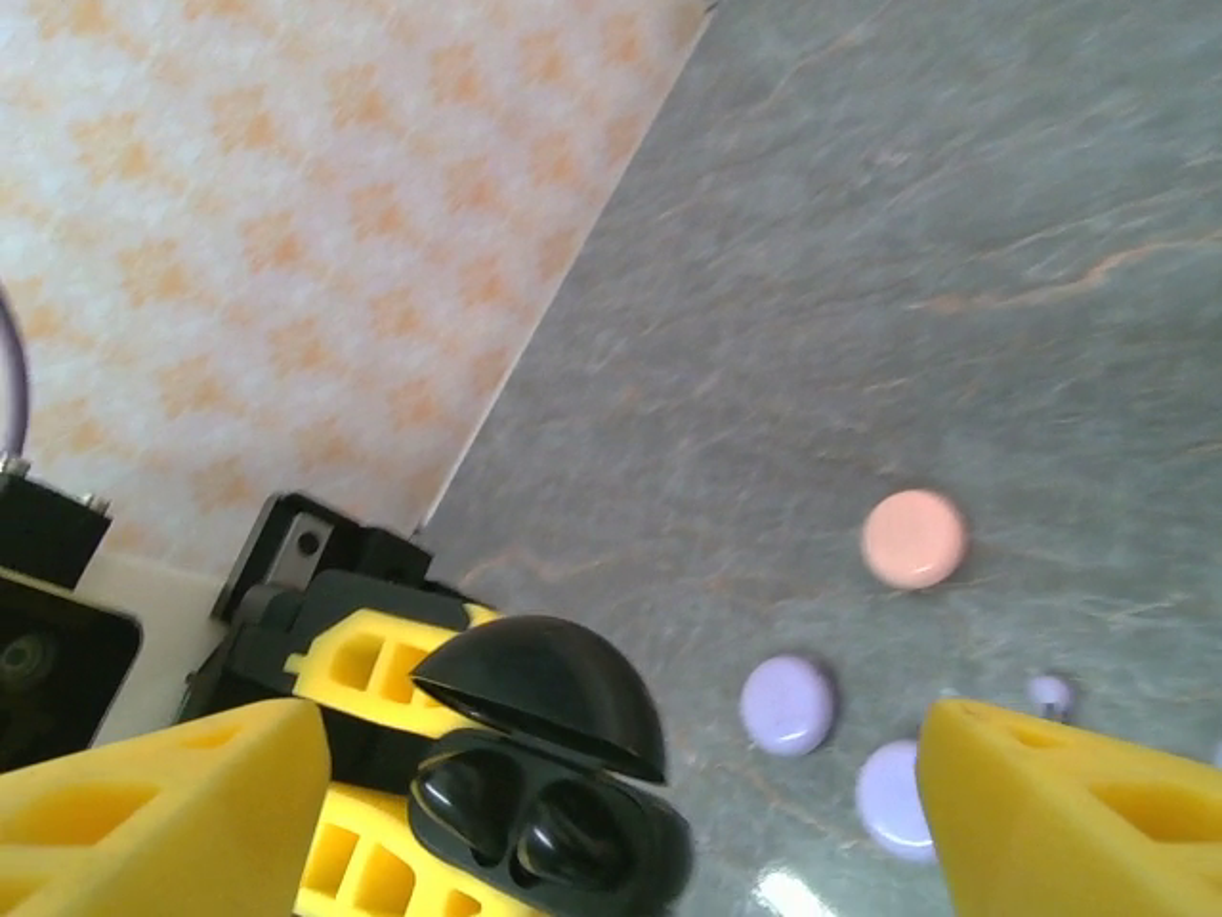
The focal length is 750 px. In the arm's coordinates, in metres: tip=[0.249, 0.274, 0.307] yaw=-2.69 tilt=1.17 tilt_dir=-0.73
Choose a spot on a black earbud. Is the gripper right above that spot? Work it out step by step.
Black earbud: at (569, 841)
Going straight down, the gripper lands at: (1141, 858)
Offset right in the image ~ -0.020 m
Offset up in the image ~ -0.010 m, after correcting for the viewing angle (in raw pixels, the point is above the landing spot)
Image right, in the arm's axes = (cos(yaw), sin(yaw)) = (cos(-2.69), sin(-2.69)) = (-0.900, -0.436)
Image up, in the arm's axes = (-sin(yaw), cos(yaw)) = (0.436, -0.900)
Move = offset right * image right + offset up * image up = -0.020 * (-0.900, -0.436) + (-0.010) * (0.436, -0.900) = (0.014, 0.018) m
New position = tip + move = (0.249, 0.274) + (0.014, 0.018) = (0.263, 0.292) m
Distance to move = sqrt(0.014**2 + 0.018**2) = 0.023 m
Lined up (within 0.02 m)? 0.023 >= 0.02, so no
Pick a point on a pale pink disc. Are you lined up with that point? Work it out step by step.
Pale pink disc: at (913, 535)
Going straight down, the gripper lands at: (1141, 858)
Offset right in the image ~ -0.047 m
Offset up in the image ~ 0.139 m
Image right, in the arm's axes = (cos(yaw), sin(yaw)) = (cos(-2.69), sin(-2.69)) = (-0.900, -0.436)
Image up, in the arm's axes = (-sin(yaw), cos(yaw)) = (0.436, -0.900)
Move = offset right * image right + offset up * image up = -0.047 * (-0.900, -0.436) + 0.139 * (0.436, -0.900) = (0.103, -0.105) m
New position = tip + move = (0.249, 0.274) + (0.103, -0.105) = (0.352, 0.169) m
Distance to move = sqrt(0.103**2 + (-0.105)**2) = 0.147 m
Lined up (within 0.02 m)? 0.147 >= 0.02, so no
